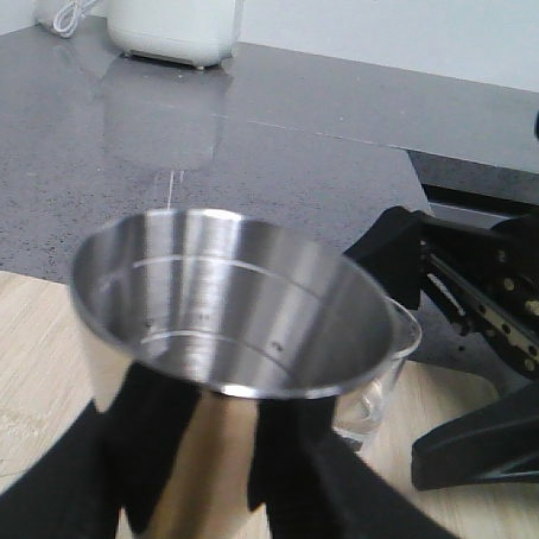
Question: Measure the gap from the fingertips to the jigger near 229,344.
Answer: 2.0 cm

